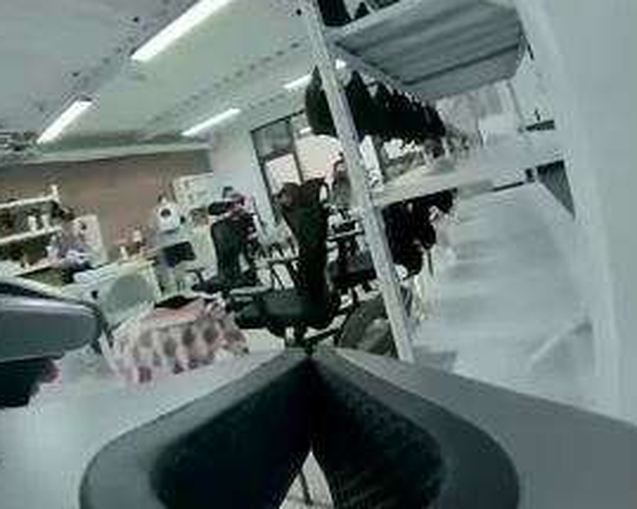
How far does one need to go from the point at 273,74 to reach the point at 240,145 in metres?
0.940

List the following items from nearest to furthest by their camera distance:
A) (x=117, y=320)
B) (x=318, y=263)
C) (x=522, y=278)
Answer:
(x=522, y=278), (x=318, y=263), (x=117, y=320)

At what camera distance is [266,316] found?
1.988 metres

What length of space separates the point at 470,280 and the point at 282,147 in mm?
3211

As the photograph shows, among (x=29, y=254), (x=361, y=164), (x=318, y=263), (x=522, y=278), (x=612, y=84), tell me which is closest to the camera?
(x=612, y=84)

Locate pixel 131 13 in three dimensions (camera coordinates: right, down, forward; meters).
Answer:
(-1.526, -1.853, 2.232)

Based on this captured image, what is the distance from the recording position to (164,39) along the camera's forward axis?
2.247 m

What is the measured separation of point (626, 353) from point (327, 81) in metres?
0.791

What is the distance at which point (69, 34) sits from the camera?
2.196m

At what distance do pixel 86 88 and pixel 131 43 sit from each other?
2.586 feet

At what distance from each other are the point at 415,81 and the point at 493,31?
1.617 ft

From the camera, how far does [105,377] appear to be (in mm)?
2677

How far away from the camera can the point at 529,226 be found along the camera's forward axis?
4.944 feet

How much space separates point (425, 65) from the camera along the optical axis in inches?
49.35

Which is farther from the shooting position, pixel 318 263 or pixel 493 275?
pixel 318 263

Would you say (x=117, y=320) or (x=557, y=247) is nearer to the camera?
(x=557, y=247)

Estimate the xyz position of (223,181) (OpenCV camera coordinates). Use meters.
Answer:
(-1.124, -0.840, 4.089)

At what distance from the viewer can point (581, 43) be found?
366mm

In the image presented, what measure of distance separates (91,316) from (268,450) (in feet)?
0.452

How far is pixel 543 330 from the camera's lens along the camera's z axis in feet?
2.605

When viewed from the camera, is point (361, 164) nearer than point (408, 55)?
Yes

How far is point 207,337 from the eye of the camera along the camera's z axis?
1.621 metres

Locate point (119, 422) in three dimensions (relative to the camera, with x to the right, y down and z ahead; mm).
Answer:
(-39, 35, 66)
